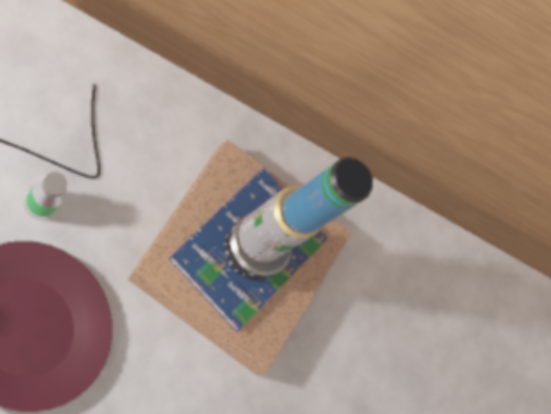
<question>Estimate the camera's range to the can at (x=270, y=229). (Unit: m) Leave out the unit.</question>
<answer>1.44</answer>
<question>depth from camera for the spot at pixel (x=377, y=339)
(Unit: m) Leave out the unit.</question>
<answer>1.66</answer>
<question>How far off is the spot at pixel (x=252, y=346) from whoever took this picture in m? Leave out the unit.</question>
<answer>1.54</answer>
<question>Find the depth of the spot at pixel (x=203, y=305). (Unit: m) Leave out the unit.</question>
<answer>1.53</answer>
